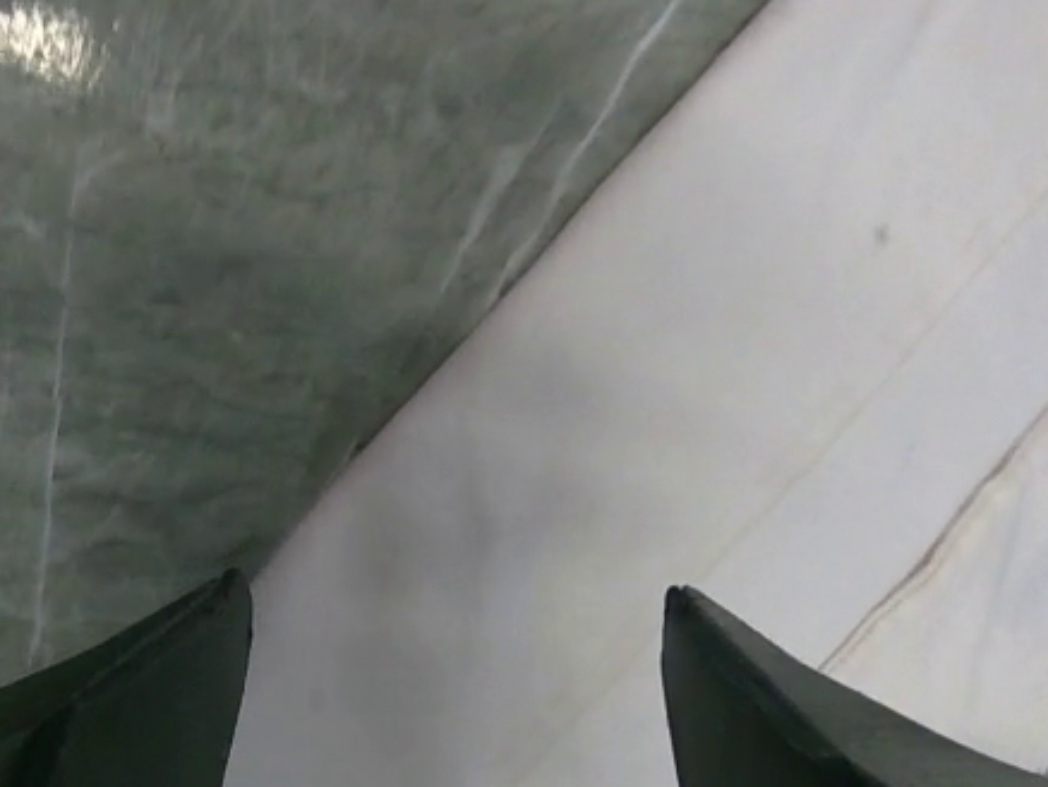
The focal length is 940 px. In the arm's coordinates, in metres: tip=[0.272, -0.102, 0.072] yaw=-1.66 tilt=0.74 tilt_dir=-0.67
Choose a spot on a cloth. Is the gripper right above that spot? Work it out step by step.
Cloth: pixel (735, 341)
Going straight down, the gripper lands at: (336, 499)
Gap right in the image: about 0.103 m
Gap up in the image: about 0.029 m
Image right, in the arm's axes = (cos(yaw), sin(yaw)) = (cos(-1.66), sin(-1.66)) = (-0.089, -0.996)
Image up, in the arm's axes = (-sin(yaw), cos(yaw)) = (0.996, -0.089)
Move = gap right * image right + gap up * image up = 0.103 * (-0.089, -0.996) + 0.029 * (0.996, -0.089) = (0.020, -0.105) m
Target = tip + move = (0.272, -0.102) + (0.020, -0.105) = (0.292, -0.207) m
Length of the move = sqrt(0.020^2 + (-0.105)^2) = 0.107 m
Lined up (within 0.02 m)? 0.107 >= 0.02, so no
